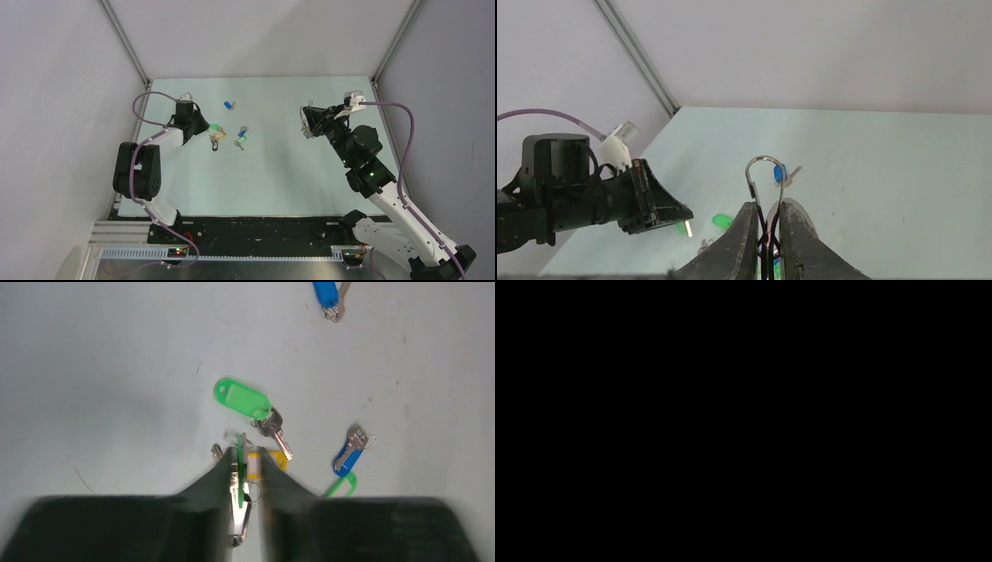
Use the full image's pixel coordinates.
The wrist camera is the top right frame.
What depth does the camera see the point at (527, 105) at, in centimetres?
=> ~78.3 cm.
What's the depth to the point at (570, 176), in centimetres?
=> ~46.2 cm.
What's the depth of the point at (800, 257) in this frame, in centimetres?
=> ~8.8 cm.
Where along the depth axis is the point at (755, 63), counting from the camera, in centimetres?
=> ~79.4 cm.
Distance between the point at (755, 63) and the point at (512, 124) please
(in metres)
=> ~0.491 m.
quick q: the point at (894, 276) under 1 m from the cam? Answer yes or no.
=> Yes.
